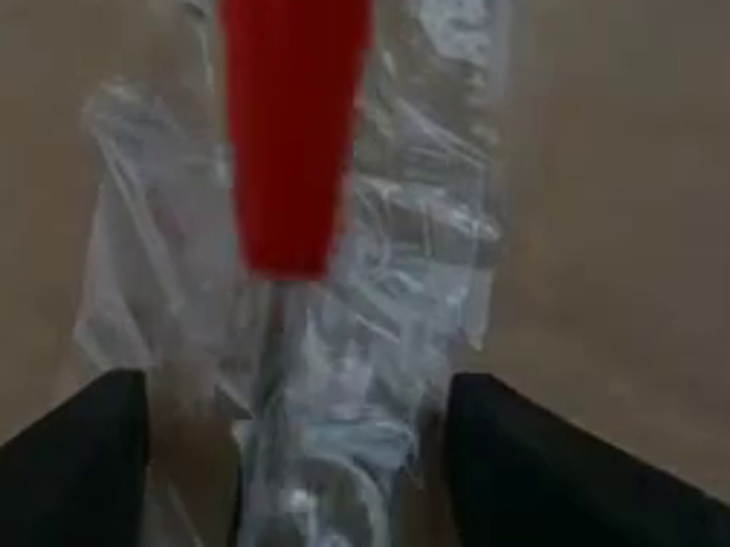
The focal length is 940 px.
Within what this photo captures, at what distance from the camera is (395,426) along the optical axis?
10.7 cm

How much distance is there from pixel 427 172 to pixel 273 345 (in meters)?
0.029

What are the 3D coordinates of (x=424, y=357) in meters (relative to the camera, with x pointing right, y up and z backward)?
(0.006, -0.010, -0.111)

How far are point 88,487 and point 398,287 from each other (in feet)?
0.156

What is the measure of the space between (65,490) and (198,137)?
5.8 cm

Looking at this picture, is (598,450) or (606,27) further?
(606,27)

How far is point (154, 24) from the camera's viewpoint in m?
0.129

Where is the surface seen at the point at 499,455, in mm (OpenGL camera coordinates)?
(13, -18, -96)

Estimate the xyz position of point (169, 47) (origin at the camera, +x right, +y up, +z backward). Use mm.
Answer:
(-27, 31, -127)

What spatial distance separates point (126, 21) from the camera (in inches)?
5.07

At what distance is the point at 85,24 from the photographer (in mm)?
129

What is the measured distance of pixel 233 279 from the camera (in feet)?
0.364

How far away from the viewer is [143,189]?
4.51 inches

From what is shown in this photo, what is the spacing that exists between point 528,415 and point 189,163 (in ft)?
0.168

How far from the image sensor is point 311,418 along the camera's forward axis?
0.346 ft

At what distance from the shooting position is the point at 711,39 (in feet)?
0.422

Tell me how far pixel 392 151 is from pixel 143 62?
3.8 centimetres

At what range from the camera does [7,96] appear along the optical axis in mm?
123

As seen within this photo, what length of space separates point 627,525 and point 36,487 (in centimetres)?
4.6
